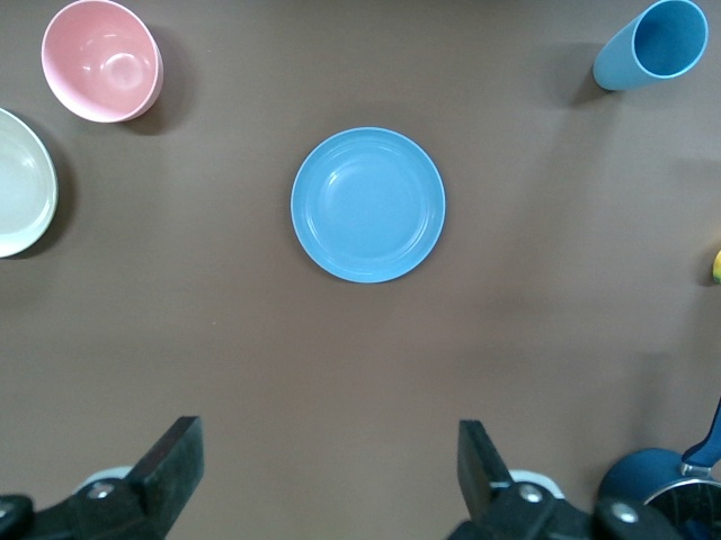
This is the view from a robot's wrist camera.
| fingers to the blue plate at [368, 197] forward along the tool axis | 0.430 m |
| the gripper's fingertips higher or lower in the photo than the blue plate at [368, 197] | lower |
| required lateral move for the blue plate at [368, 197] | right |
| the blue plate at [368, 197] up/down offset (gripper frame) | up: 0.109 m |
